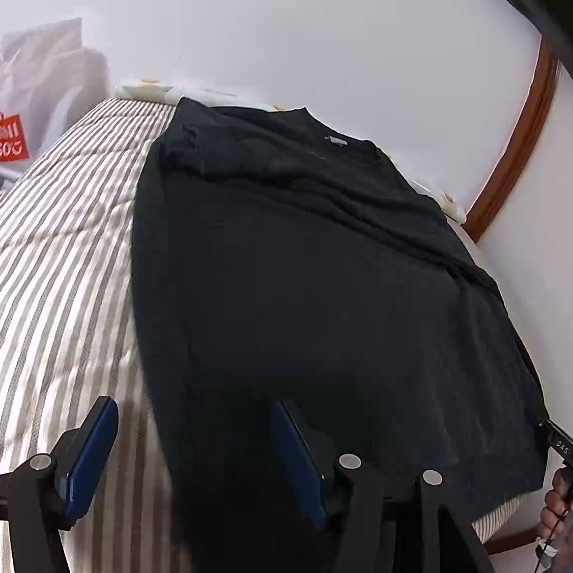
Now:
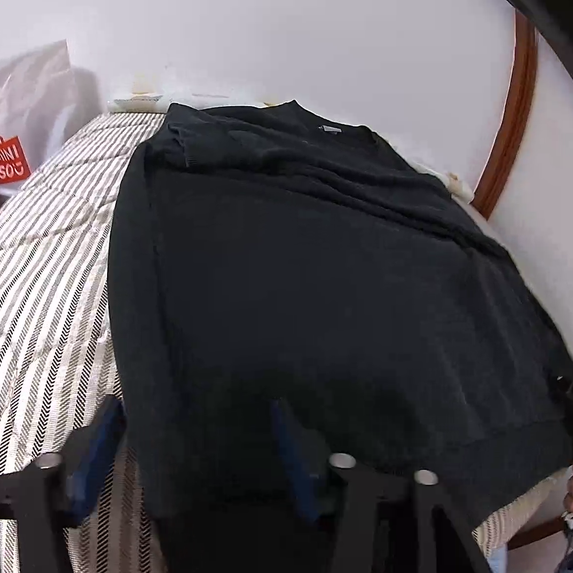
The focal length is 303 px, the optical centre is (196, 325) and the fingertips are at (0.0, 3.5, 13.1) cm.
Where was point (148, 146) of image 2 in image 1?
[162, 146]
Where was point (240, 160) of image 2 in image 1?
[254, 172]
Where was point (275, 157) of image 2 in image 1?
[289, 172]
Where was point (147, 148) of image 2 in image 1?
[161, 148]
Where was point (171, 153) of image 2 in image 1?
[185, 156]
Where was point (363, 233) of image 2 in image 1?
[364, 255]
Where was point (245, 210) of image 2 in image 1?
[259, 227]
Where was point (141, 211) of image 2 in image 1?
[159, 217]
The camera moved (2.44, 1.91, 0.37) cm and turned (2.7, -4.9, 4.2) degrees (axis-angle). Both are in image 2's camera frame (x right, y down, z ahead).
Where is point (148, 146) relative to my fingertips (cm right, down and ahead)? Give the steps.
In image 1: (162, 146)
Lens distortion: noticeable, but triangulation still works here
Without the rotation = (162, 146) rotated by (-2.7, 4.9, -4.2) degrees = (177, 168)
Parallax in x = 177 - 148 = 29 px
Pixels from centre = 177 - 196 = -19 px
Depth = (focal length · move right - pixels from centre · move ahead) / parallax = (303 · 2.44 - (-19) · 0.37) / 29 = (739.32 - (-7.03)) / 29 = 746.35 / 29 = 25.7 cm
Right of the camera ≈ -4.8 cm
Down from the camera ≈ -17.6 cm
Offset = (right, down, depth) - fingertips = (-4.8, -17.6, 25.7) - (0.0, 3.5, 13.1) = (-4.8, -21.1, 12.6) cm
Is that point where the fingertips would close? no
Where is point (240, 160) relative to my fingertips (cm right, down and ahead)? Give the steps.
In image 1: (254, 172)
Lens distortion: noticeable, but triangulation still works here
Without the rotation = (254, 172) rotated by (-2.7, 4.9, -4.2) degrees = (269, 182)
Parallax in x = 269 - 240 = 29 px
Pixels from centre = 269 - 196 = 73 px
Depth = (focal length · move right - pixels from centre · move ahead) / parallax = (303 · 2.44 - 73 · 0.37) / 29 = (739.32 - 27.01) / 29 = 712.31 / 29 = 24.6 cm
Right of the camera ≈ 4.0 cm
Down from the camera ≈ -15.2 cm
Offset = (right, down, depth) - fingertips = (4.0, -15.2, 24.6) - (0.0, 3.5, 13.1) = (4.0, -18.7, 11.5) cm
Is that point where the fingertips would close? no
